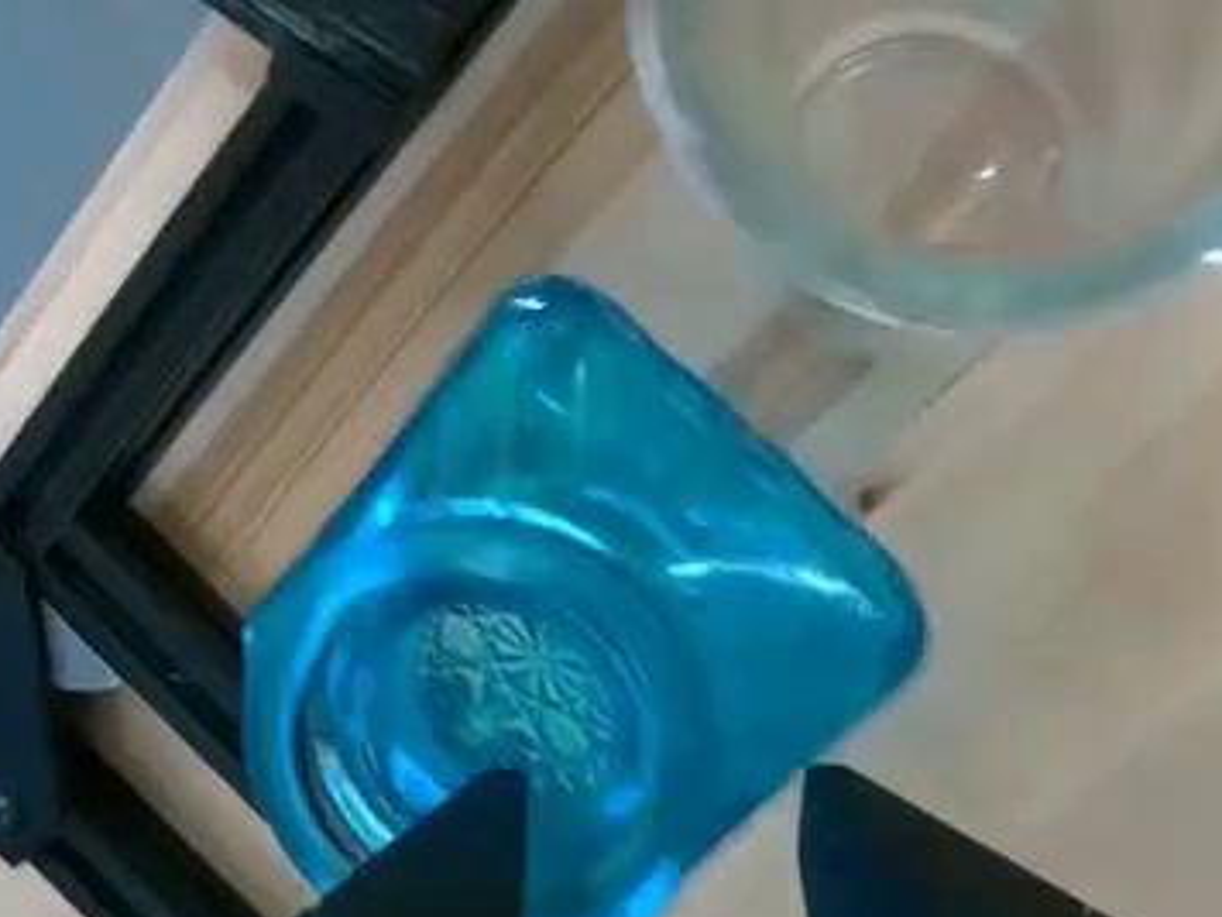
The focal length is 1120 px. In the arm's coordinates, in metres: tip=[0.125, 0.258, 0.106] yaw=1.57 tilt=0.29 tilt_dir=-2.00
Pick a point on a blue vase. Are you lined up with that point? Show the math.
Blue vase: at (571, 668)
Where the gripper would land: (708, 761)
Error right in the picture ≈ -0.015 m
Error up in the picture ≈ 0.011 m
Picture right, in the arm's axes = (cos(yaw), sin(yaw)) = (cos(1.57), sin(1.57)) = (0.001, 1.000)
Picture up, in the arm's axes = (-sin(yaw), cos(yaw)) = (-1.000, 0.001)
Move = error right · picture right + error up · picture up = -0.015 · (0.001, 1.000) + 0.011 · (-1.000, 0.001) = (-0.011, -0.015) m
Goal = tip + move = (0.125, 0.258) + (-0.011, -0.015) = (0.114, 0.243) m
Distance to move = √((-0.011)² + (-0.015)²) = 0.019 m
Lined up (within 0.02 m)? 0.019 < 0.02, so yes
